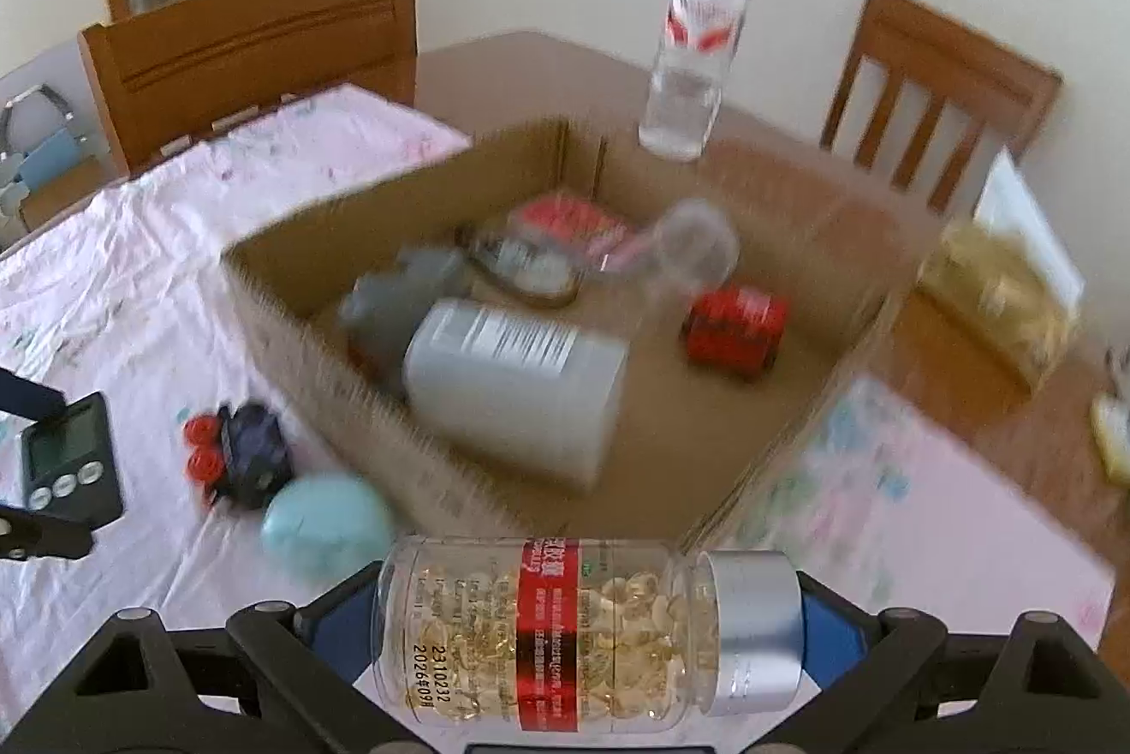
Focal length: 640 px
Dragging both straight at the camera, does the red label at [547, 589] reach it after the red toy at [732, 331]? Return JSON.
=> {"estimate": "no"}
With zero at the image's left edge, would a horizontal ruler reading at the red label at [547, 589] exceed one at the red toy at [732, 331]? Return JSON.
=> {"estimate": "no"}
